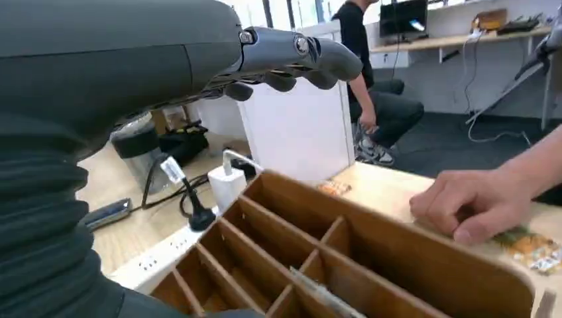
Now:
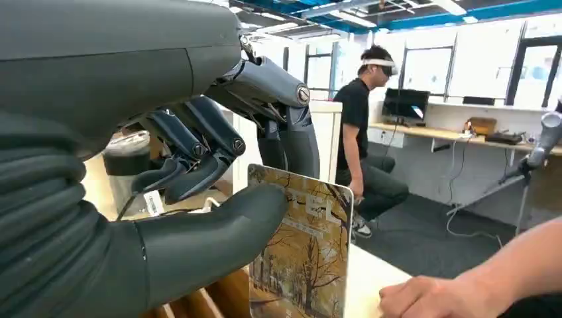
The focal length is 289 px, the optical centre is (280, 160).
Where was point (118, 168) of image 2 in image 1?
[130, 149]
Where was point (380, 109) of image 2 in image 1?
[377, 32]
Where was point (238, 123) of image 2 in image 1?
hidden
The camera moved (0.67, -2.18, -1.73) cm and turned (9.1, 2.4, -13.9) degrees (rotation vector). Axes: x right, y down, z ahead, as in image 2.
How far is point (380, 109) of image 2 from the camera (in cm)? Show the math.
In image 1: (377, 32)
Lens distortion: small
With the camera's turn undone = (377, 32) rotated by (-9.1, -2.4, 13.9) degrees = (380, 108)
Disparity in y = 108 - 109 = -1 px, too small to triangulate
Depth ≈ 292.0 cm
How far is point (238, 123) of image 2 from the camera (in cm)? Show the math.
In image 1: hidden, so can't triangulate
Depth ≈ 38.7 cm
